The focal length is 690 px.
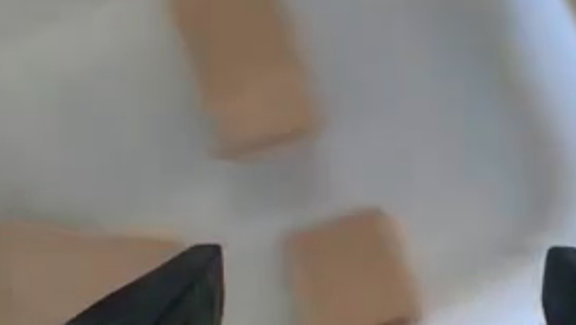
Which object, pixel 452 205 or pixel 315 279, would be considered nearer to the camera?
pixel 315 279

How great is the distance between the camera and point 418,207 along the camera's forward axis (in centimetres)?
21.2

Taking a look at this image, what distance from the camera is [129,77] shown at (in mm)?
217

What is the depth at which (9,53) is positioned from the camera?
217 mm

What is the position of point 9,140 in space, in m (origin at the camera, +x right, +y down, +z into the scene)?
(-0.084, -0.007, 0.213)

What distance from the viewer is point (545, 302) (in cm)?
10.5

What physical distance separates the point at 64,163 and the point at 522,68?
144 mm

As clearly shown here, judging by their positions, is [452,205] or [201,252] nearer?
[201,252]

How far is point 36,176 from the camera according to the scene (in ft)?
0.695

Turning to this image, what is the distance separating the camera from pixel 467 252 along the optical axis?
0.684ft

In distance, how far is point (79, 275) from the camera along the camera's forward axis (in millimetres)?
202

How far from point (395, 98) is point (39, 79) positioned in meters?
0.111

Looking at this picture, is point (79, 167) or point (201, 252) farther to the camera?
point (79, 167)

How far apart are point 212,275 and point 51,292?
0.120 meters

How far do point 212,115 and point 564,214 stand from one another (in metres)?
0.111

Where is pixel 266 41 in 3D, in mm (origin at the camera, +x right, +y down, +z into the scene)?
(-6, -36, 205)

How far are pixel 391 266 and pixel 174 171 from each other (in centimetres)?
7.4

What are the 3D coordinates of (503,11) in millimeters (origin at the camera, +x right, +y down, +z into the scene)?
(66, -46, 205)

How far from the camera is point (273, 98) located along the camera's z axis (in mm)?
203

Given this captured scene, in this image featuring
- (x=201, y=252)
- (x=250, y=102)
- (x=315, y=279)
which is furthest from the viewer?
(x=250, y=102)

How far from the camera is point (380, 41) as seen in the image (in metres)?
0.221

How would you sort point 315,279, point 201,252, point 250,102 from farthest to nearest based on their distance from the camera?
point 250,102, point 315,279, point 201,252

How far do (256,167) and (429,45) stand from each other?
2.71 inches
